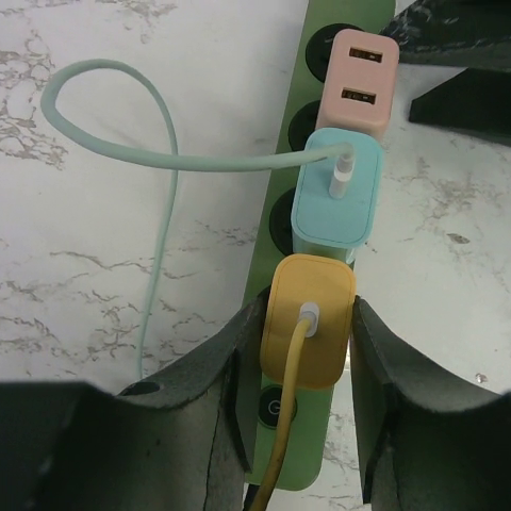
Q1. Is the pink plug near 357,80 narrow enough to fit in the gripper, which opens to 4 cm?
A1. yes

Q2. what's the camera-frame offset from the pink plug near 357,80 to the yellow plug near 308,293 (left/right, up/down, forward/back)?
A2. left: 1.8 cm, down: 7.6 cm and back: 1.6 cm

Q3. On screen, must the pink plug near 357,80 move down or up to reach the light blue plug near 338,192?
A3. down

